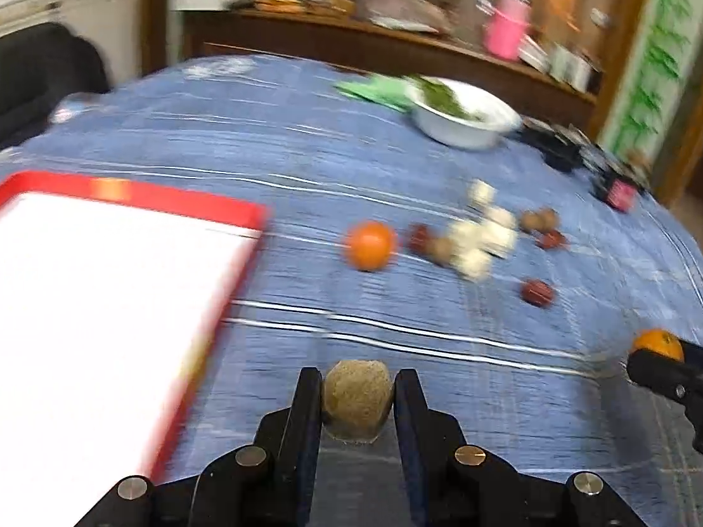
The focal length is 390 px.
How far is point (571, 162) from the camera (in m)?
0.46
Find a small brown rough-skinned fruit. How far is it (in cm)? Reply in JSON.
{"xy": [535, 291], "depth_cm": 25.6}
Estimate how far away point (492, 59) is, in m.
0.70
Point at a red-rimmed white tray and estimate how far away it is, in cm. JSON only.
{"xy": [28, 365], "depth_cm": 15.9}
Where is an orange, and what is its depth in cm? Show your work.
Position in the image: (370, 242)
Opposite edges: (344, 245), (394, 245)
Span in the image = 394 - 344 = 50 px
Actual span: about 3.3 cm
Depth = focal length * actual span / span in the image = 390 * 3.3 / 50 = 25.7 cm
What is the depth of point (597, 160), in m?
0.51
